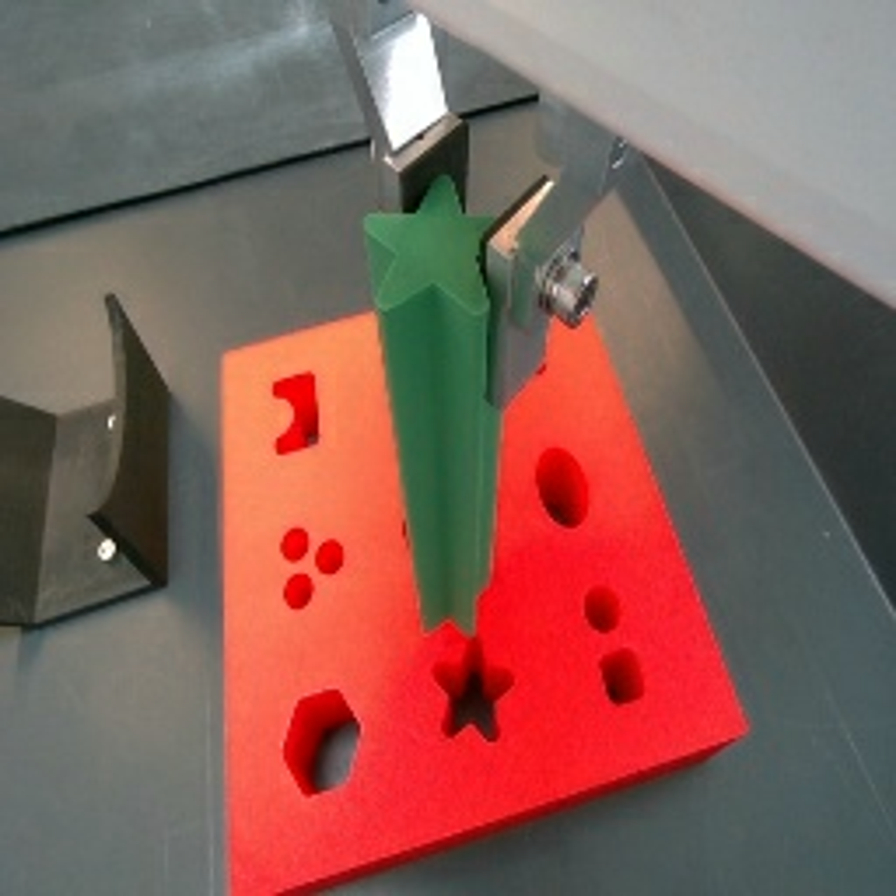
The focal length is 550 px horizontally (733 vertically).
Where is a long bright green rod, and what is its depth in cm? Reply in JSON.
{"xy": [439, 456], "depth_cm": 16.9}
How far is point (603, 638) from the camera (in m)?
0.260
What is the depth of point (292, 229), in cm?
46.1
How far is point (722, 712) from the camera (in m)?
0.243
